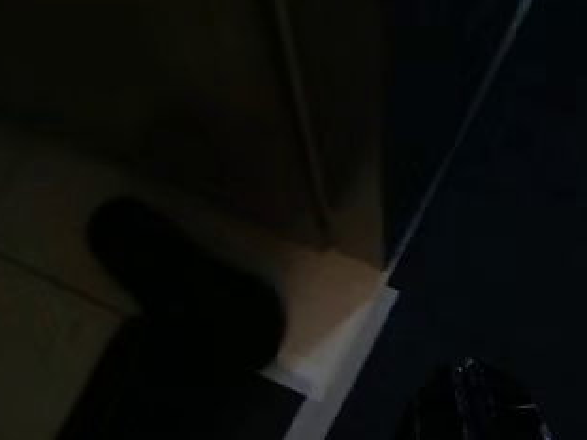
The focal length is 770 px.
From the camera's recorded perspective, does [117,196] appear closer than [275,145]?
No

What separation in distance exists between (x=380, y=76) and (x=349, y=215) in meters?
0.204

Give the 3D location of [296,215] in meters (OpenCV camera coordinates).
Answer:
(0.004, -0.003, 0.609)

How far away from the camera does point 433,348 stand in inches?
25.53

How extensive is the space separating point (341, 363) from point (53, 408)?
0.253 meters

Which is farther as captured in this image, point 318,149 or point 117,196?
point 117,196

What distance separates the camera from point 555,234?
2.196 feet

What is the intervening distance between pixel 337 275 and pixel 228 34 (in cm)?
33.3

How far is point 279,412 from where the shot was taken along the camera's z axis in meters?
0.648

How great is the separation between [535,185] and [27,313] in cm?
47.5

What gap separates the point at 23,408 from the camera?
2.248 feet

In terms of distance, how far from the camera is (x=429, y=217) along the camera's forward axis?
68.8 cm

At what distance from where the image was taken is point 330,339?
66.4 cm

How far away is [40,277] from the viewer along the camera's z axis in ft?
2.382

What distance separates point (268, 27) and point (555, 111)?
1.438ft

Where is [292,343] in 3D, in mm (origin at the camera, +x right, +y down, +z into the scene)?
(0, 109, 668)

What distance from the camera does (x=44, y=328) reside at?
708 mm

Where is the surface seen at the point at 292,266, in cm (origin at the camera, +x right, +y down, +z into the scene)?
(0.1, 4.2, 68.9)

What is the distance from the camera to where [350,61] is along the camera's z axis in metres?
0.356

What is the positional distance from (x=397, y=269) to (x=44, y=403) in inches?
12.99
